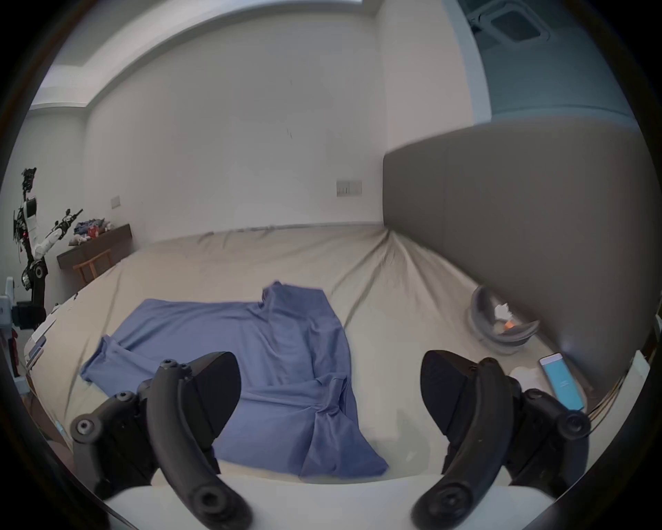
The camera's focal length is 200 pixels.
(1) When you look at this picture and think about how far things are from the camera, which would you say is nearer, the point at x=305, y=340 or the point at x=331, y=154?
Solution: The point at x=305, y=340 is the nearer one.
(2) When you look at this picture and think about how far things are from the camera, which would you say is nearer, the point at x=469, y=353 or the point at x=274, y=230?
Solution: The point at x=469, y=353 is the nearer one.
(3) Distance of the point at x=345, y=190 from the lens?
Solution: Somewhere near 1277 millimetres.
(4) How far is the point at x=274, y=230 located from the point at x=163, y=222?
Solution: Estimated: 1021 millimetres.
(5) Checking: how far is the point at x=293, y=171 from my camera right now?
Solution: It's about 1197 millimetres away.
(6) I'd like the distance from the camera to the point at x=163, y=222.
Solution: Estimated at 1201 millimetres.
